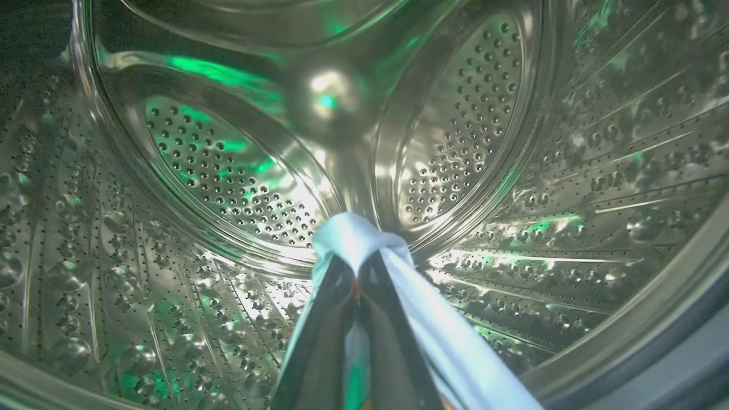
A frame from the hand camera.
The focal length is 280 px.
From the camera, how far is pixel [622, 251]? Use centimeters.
21.2
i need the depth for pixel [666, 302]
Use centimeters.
12.2
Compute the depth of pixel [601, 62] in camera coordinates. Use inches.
9.7
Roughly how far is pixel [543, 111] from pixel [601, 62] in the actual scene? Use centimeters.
6.9
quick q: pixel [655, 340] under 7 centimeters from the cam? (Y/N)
N
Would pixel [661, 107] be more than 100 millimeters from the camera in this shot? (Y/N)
Y
